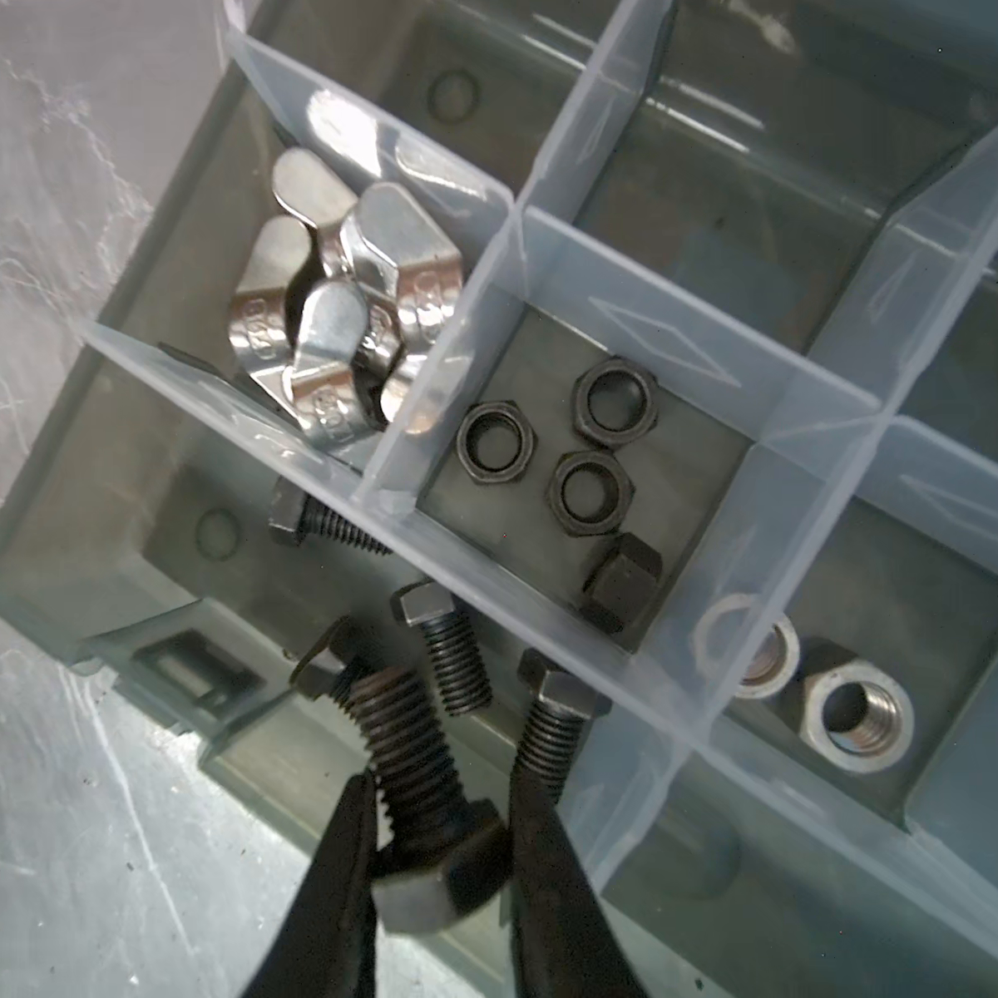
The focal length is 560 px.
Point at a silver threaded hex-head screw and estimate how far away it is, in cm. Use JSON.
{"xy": [427, 608], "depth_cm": 13.9}
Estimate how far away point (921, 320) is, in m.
0.098
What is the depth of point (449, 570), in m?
0.107
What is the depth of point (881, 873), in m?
0.091
